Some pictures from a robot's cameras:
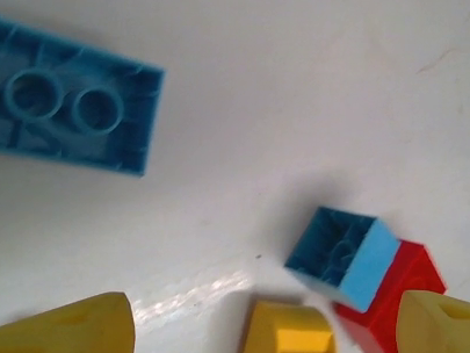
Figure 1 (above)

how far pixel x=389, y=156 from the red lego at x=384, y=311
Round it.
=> Approximately 7 cm.
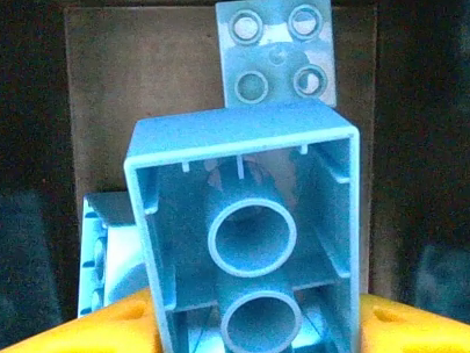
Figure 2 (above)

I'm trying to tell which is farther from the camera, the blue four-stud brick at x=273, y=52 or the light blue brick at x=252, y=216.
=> The blue four-stud brick.
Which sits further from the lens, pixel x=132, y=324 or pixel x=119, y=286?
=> Pixel x=119, y=286.
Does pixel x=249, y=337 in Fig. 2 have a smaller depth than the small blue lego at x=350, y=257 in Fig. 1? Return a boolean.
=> True
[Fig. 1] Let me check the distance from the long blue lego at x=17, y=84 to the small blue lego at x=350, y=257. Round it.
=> Approximately 13 cm.
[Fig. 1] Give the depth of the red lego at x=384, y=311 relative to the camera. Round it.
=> Approximately 20 cm.
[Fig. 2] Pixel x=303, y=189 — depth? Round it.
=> Approximately 9 cm.
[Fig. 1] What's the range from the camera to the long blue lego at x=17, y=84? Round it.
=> Approximately 11 cm.
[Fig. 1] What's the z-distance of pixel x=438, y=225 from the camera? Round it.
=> Approximately 25 cm.
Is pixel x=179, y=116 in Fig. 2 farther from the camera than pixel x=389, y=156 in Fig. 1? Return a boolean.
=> False
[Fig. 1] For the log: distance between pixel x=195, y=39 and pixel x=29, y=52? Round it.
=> Approximately 6 cm.
